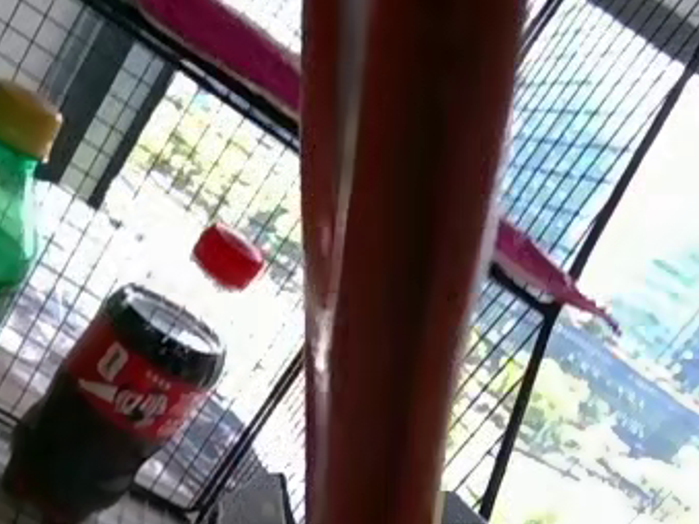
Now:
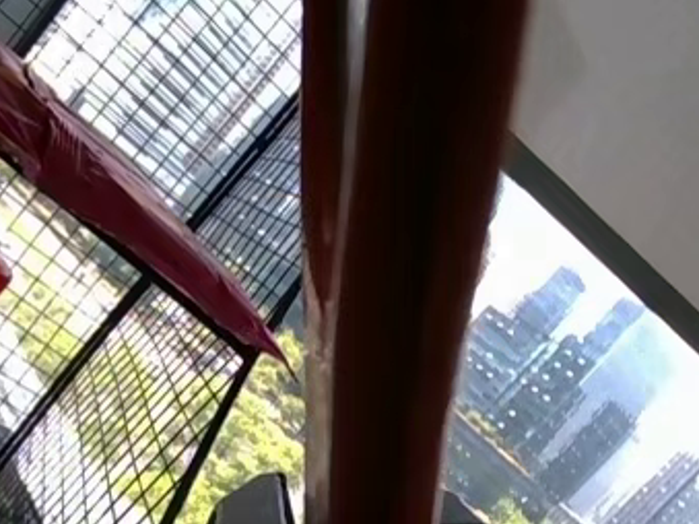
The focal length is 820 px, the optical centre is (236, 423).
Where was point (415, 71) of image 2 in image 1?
on the gripper
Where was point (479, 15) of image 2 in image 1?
on the gripper
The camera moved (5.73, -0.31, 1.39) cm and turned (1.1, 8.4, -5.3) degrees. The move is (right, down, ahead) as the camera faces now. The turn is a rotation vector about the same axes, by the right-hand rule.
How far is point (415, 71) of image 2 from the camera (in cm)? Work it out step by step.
Match in image 1: it moves with the camera, so can't triangulate
Estimated depth: about 4.5 cm
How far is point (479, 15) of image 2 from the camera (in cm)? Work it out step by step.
Match in image 1: it moves with the camera, so can't triangulate
Estimated depth: about 4.3 cm
